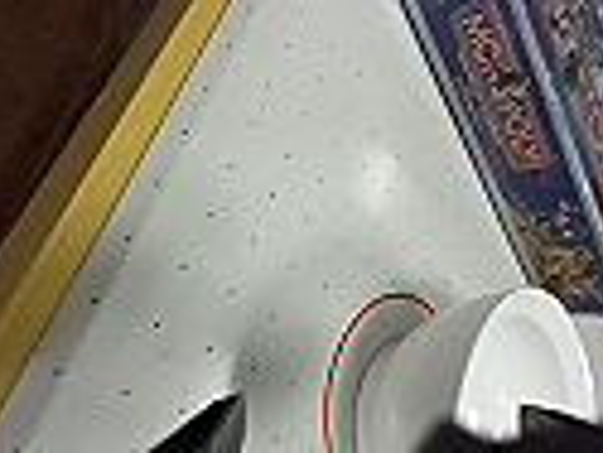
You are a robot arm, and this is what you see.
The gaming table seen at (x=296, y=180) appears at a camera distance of 22 cm.
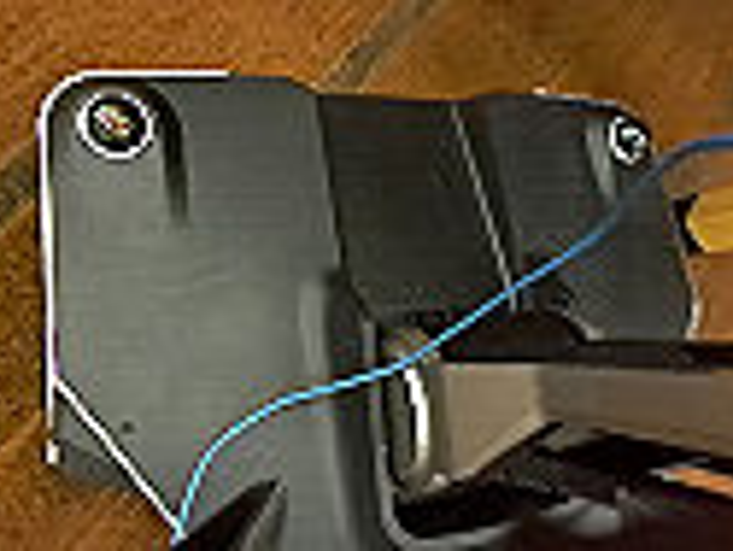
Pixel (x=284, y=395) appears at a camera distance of 42 cm.
